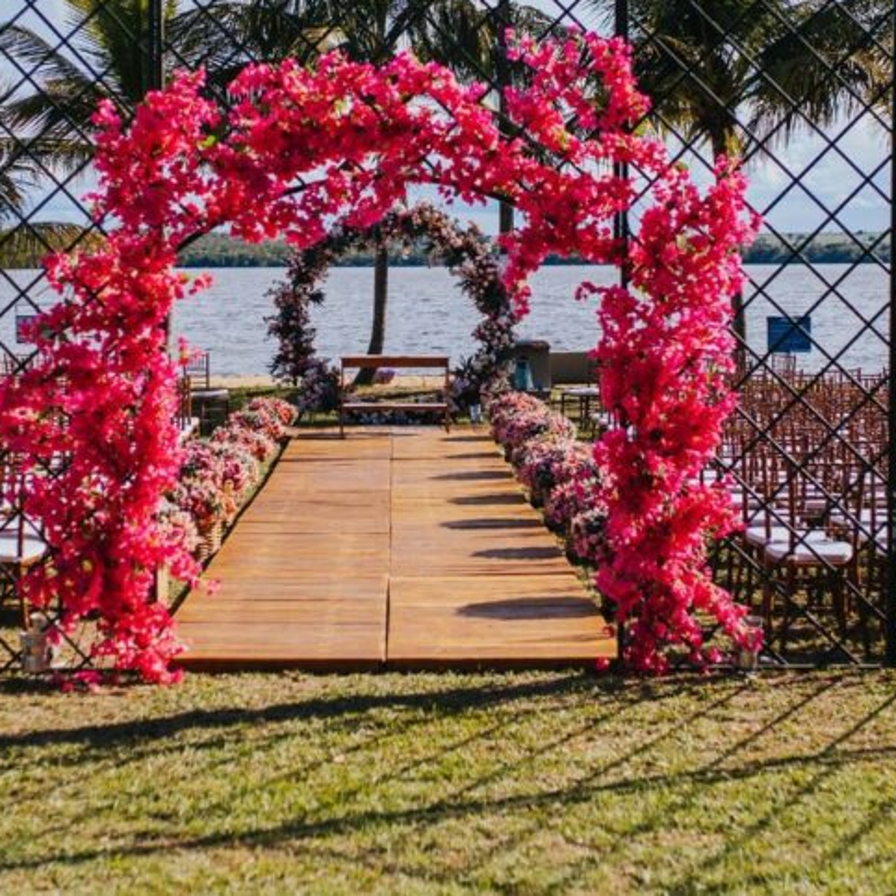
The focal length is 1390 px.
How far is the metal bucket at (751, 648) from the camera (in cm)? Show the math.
Opposite edges: (751, 614), (749, 673)
Actual size ≈ 30.9 cm
Size in pixels = sqrt((751 - 749)^2 + (673 - 614)^2) = 59 px
Depth = focal length * actual size / size in pixels = 1390 * 30.9 / 59 = 728.0 cm
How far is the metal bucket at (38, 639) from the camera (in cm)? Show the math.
Opposite edges: (38, 611), (38, 674)
Actual size ≈ 32.8 cm
Size in pixels = 674 - 611 = 63 px
Depth = focal length * actual size / size in pixels = 1390 * 32.8 / 63 = 723.7 cm
